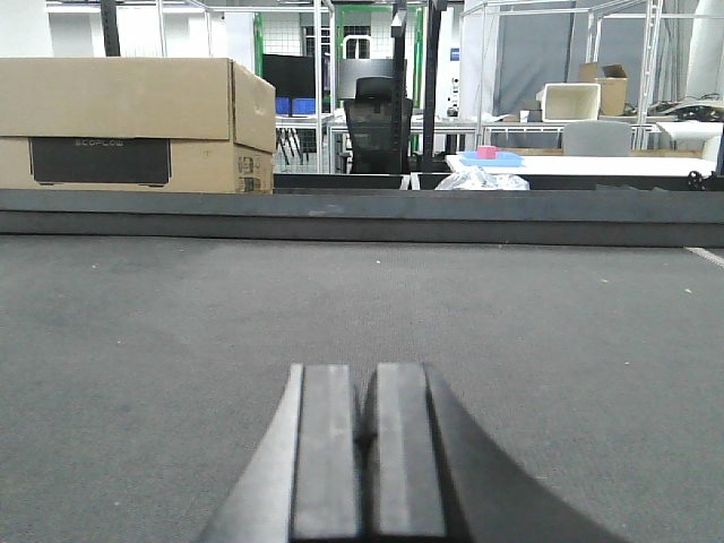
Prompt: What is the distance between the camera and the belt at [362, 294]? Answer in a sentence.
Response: The distance between the lens and the belt at [362, 294] is 678 mm.

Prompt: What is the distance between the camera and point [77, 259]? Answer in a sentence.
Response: The distance between the lens and point [77, 259] is 817 mm.

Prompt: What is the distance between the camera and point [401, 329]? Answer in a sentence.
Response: The distance between the lens and point [401, 329] is 575 mm.

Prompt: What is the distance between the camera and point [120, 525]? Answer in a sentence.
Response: The distance between the lens and point [120, 525] is 314 mm.

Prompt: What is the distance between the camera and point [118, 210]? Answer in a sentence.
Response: The distance between the lens and point [118, 210] is 929 mm.

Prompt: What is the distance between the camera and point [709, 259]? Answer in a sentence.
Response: The distance between the lens and point [709, 259] is 824 mm.

